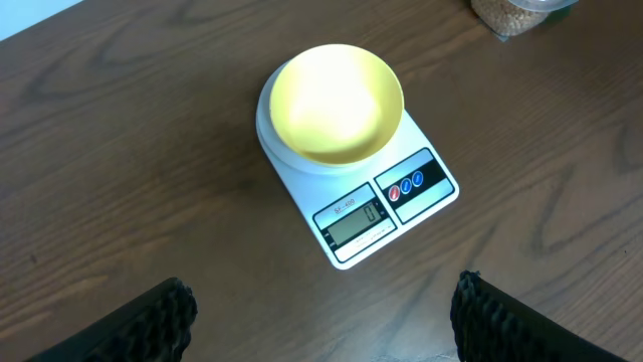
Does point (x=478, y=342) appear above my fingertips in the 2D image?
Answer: no
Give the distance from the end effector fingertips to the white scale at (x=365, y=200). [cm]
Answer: 23.7
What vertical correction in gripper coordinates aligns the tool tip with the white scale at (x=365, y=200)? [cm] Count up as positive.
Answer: -8.9
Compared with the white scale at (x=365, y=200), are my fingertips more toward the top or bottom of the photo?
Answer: bottom
